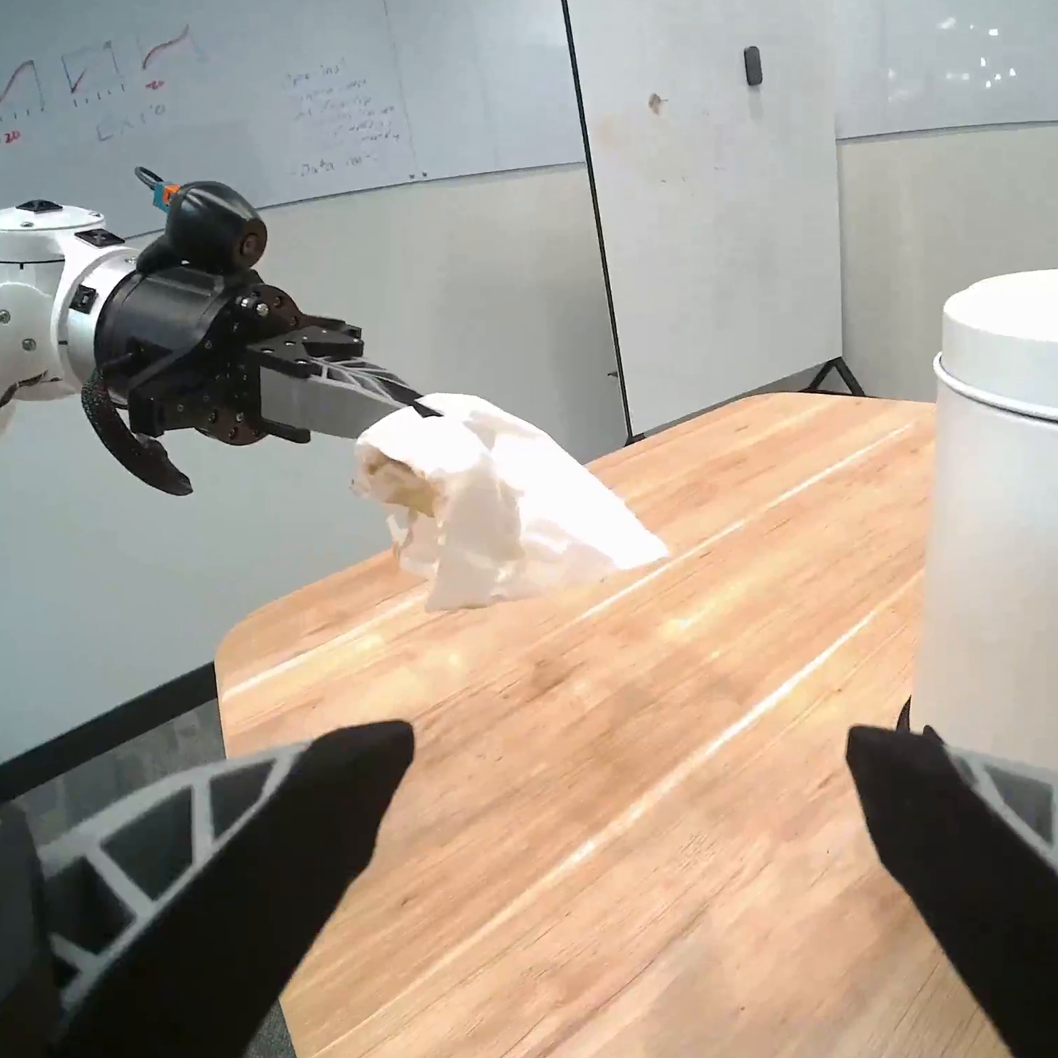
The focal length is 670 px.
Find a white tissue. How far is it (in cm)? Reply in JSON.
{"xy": [497, 517], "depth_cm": 28.4}
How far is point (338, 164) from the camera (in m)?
1.68
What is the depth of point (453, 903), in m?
0.35
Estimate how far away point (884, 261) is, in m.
2.71
